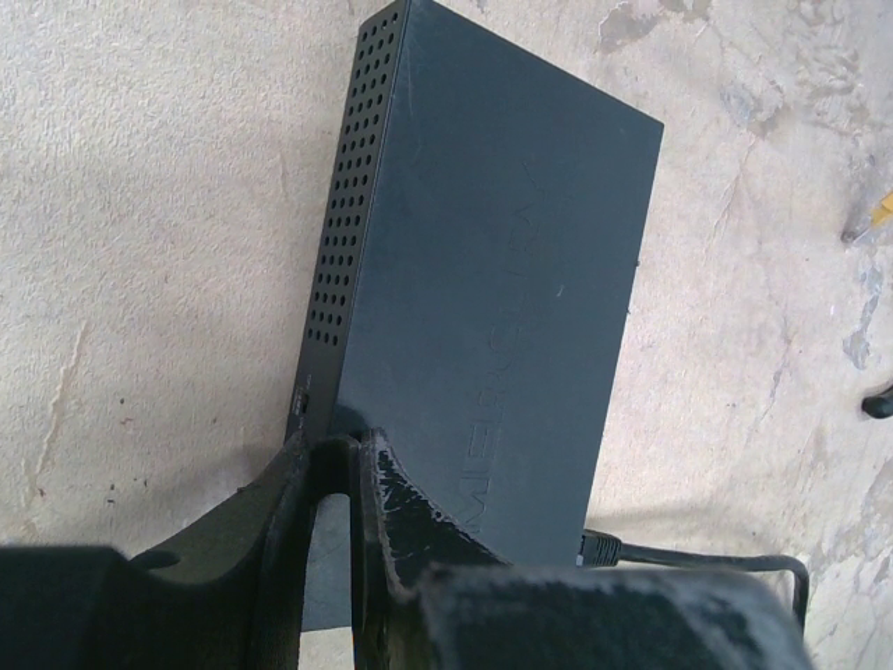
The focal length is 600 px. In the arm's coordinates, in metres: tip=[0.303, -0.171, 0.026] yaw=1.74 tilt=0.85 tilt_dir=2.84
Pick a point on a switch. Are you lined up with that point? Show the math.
Switch: at (497, 265)
Spot straight below the gripper: (339, 438)
Error right in the picture ≈ 0.045 m
Error up in the picture ≈ 0.043 m
Picture right, in the arm's axes = (cos(yaw), sin(yaw)) = (cos(1.74), sin(1.74)) = (-0.168, 0.986)
Picture up, in the arm's axes = (-sin(yaw), cos(yaw)) = (-0.986, -0.168)
Move = error right × picture right + error up × picture up = 0.045 × (-0.168, 0.986) + 0.043 × (-0.986, -0.168) = (-0.050, 0.037) m
New position = tip + move = (0.303, -0.171) + (-0.050, 0.037) = (0.253, -0.134) m
Distance to move = √((-0.050)² + 0.037²) = 0.062 m
Lined up (within 0.02 m)? 0.062 ≥ 0.02, so no
